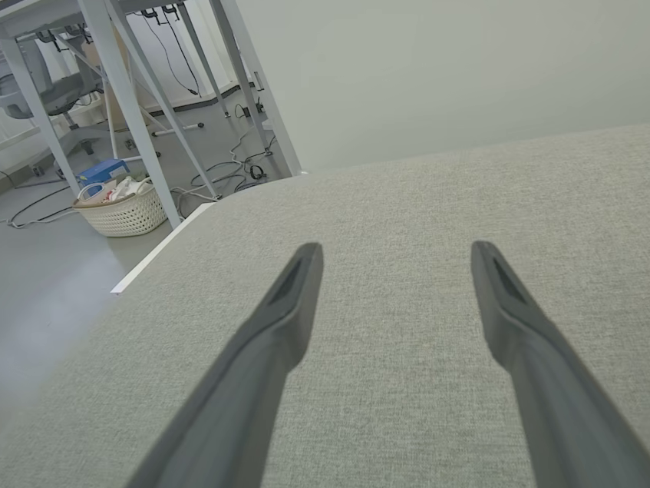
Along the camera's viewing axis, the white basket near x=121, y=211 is 149 centimetres out.
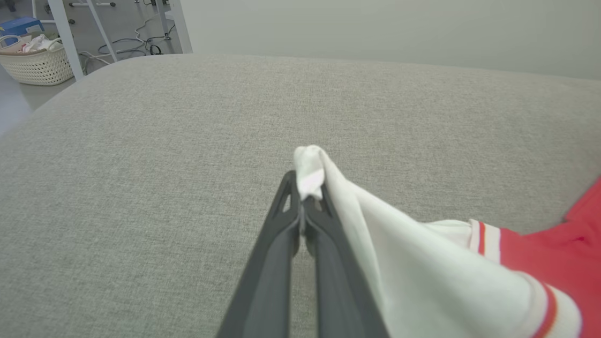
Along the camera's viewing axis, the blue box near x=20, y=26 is 113 centimetres out.
